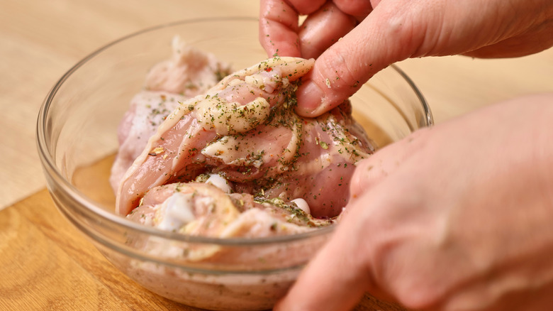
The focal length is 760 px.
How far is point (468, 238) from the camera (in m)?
0.334
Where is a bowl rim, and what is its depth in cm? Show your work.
Pixel: (138, 226)
Endpoints: (39, 150), (430, 124)
Apparent size = sqrt((430 - 39)^2 + (150 - 124)^2) = 392 px
Physical size ≈ 20.0 cm
Distance from the camera = focal length * physical size / apparent size = 760 * 20.0 / 392 = 38.8 cm
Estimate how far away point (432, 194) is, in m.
0.335
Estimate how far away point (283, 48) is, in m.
0.502
